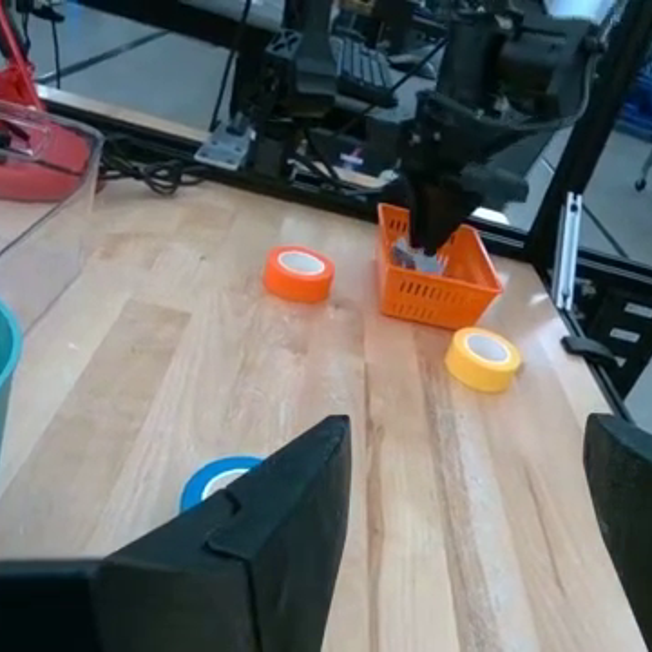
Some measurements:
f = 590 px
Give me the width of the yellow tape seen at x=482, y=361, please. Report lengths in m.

0.057 m

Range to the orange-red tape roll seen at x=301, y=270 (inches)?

20.3 in

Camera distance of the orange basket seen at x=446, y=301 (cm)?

53.4 cm

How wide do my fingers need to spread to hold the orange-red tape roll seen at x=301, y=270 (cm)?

5.6 cm

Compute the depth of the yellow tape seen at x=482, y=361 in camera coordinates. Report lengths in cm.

48.1 cm

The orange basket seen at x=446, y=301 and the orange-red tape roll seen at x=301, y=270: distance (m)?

0.132 m

